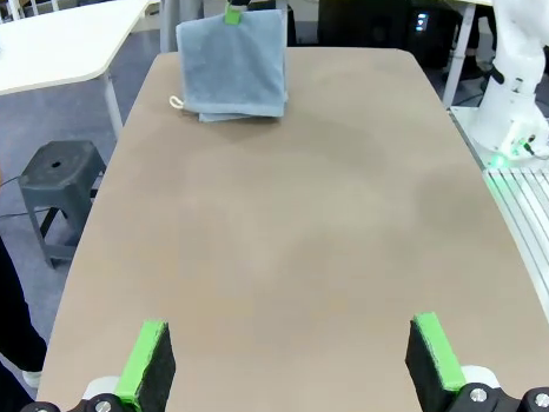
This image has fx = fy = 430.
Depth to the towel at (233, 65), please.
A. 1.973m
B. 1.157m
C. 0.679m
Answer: C
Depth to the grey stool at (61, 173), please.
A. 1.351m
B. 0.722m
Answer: A
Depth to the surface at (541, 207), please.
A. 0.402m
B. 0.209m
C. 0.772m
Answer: C
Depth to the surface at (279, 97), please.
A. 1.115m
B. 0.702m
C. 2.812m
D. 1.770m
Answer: B
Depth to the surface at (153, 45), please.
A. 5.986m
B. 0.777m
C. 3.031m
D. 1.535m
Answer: C
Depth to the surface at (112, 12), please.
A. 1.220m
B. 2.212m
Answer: A
